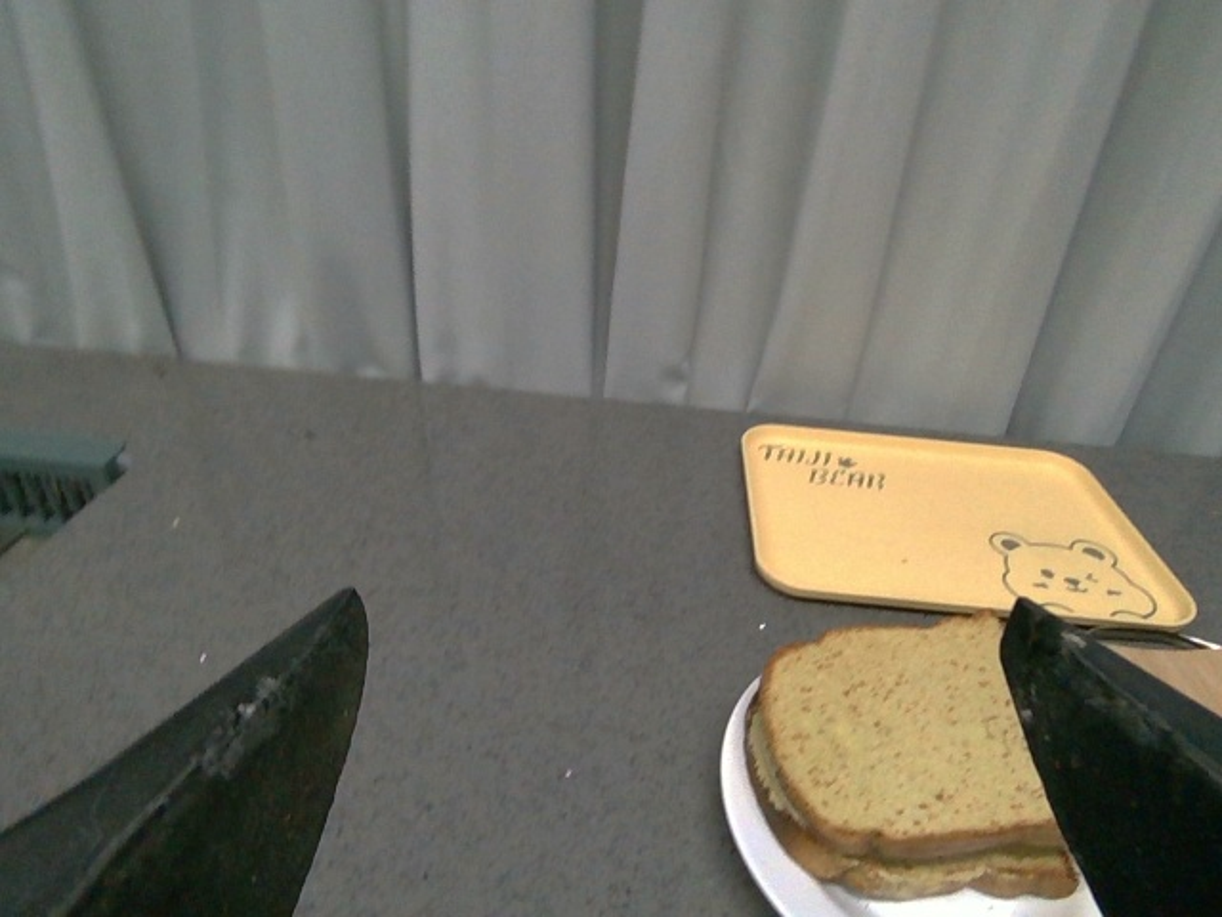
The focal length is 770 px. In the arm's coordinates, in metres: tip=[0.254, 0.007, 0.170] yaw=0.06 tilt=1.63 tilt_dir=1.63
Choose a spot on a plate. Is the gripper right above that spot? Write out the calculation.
Plate: at (778, 879)
Where the gripper would land: below the picture
Gap right in the picture ≈ 0.072 m
Gap up in the picture ≈ 0.132 m
Picture right, in the arm's axes = (cos(yaw), sin(yaw)) = (cos(0.06), sin(0.06)) = (0.998, 0.060)
Picture up, in the arm's axes = (-sin(yaw), cos(yaw)) = (-0.060, 0.998)
Move = gap right × picture right + gap up × picture up = 0.072 × (0.998, 0.060) + 0.132 × (-0.060, 0.998) = (0.064, 0.136) m
New position = tip + move = (0.254, 0.007) + (0.064, 0.136) = (0.318, 0.143) m
Distance to move = √(0.064² + 0.136²) = 0.150 m
Lined up (within 0.02 m)? 0.150 ≥ 0.02, so no
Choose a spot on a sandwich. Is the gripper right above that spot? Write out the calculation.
Sandwich: at (898, 784)
Where the gripper would land: below the picture
Gap right in the picture ≈ 0.122 m
Gap up in the picture ≈ 0.147 m
Picture right, in the arm's axes = (cos(yaw), sin(yaw)) = (cos(0.06), sin(0.06)) = (0.998, 0.060)
Picture up, in the arm's axes = (-sin(yaw), cos(yaw)) = (-0.060, 0.998)
Move = gap right × picture right + gap up × picture up = 0.122 × (0.998, 0.060) + 0.147 × (-0.060, 0.998) = (0.113, 0.154) m
New position = tip + move = (0.254, 0.007) + (0.113, 0.154) = (0.367, 0.161) m
Distance to move = √(0.113² + 0.154²) = 0.191 m
Lined up (within 0.02 m)? 0.191 ≥ 0.02, so no
